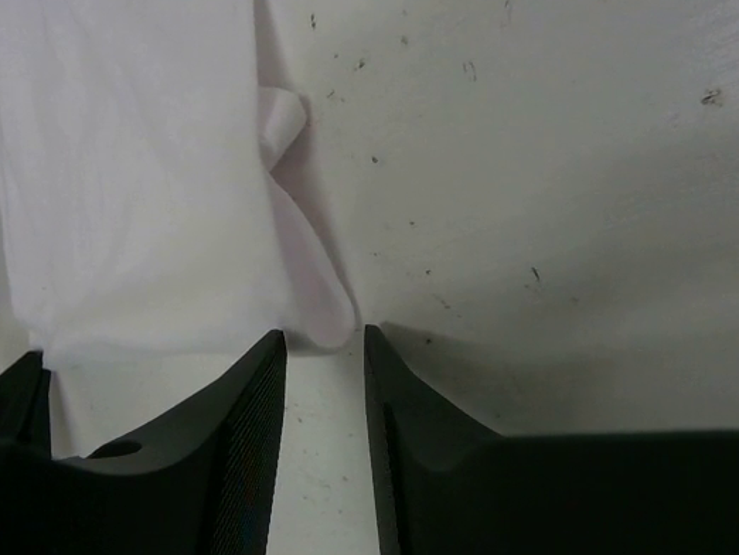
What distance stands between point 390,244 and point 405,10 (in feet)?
0.178

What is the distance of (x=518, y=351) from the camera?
12.3cm

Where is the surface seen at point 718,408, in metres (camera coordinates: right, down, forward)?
(0.060, 0.023, 0.098)

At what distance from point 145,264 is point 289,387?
9.0 cm

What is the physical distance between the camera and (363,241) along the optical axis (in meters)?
0.147

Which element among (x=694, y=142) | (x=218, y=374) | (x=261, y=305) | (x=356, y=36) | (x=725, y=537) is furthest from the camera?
(x=218, y=374)

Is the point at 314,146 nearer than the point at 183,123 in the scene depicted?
Yes

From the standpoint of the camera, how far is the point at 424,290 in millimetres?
137

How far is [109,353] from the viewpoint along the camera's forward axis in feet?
0.936

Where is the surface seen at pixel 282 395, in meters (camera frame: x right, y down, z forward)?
(-0.022, 0.030, 0.143)

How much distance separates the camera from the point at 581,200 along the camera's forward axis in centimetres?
10.6

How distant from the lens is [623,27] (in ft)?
0.307

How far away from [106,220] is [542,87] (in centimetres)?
21.1

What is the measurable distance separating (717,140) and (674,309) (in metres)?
0.029

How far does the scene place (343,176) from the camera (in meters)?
0.147

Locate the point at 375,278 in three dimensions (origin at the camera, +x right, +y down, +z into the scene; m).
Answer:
(0.002, 0.000, 0.147)

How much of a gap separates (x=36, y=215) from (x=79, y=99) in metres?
0.121

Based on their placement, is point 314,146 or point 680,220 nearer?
point 680,220

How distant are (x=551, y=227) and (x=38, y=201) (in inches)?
12.49

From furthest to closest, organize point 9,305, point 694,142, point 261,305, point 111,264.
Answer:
point 9,305 → point 111,264 → point 261,305 → point 694,142

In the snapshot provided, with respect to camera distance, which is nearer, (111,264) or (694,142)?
(694,142)

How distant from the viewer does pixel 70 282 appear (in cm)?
30.6

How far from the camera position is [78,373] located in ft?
1.158
